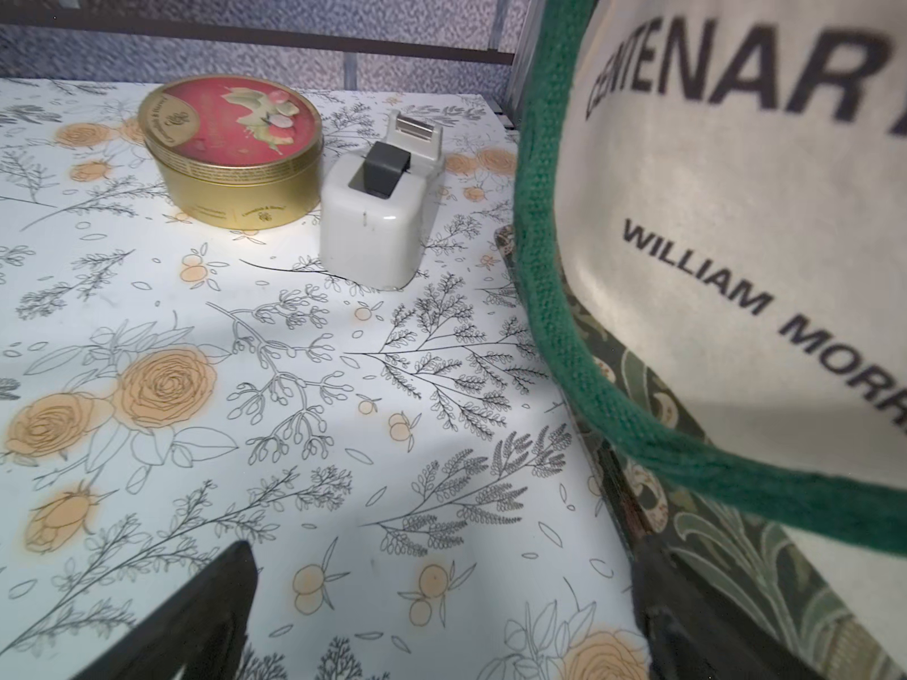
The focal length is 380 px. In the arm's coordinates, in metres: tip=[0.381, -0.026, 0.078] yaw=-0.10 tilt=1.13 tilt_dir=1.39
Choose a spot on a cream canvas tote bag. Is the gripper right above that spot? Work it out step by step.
Cream canvas tote bag: at (775, 236)
Where the gripper would land: (412, 598)
Offset right in the image ~ 0.061 m
Offset up in the image ~ 0.050 m
Image right, in the arm's axes = (cos(yaw), sin(yaw)) = (cos(-0.10), sin(-0.10)) = (0.995, -0.100)
Image up, in the arm's axes = (-sin(yaw), cos(yaw)) = (0.100, 0.995)
Move = offset right * image right + offset up * image up = 0.061 * (0.995, -0.100) + 0.050 * (0.100, 0.995) = (0.066, 0.044) m
Target = tip + move = (0.381, -0.026) + (0.066, 0.044) = (0.447, 0.018) m
Distance to move = sqrt(0.066**2 + 0.044**2) = 0.079 m
Lined up (within 0.02 m)? 0.079 >= 0.02, so no
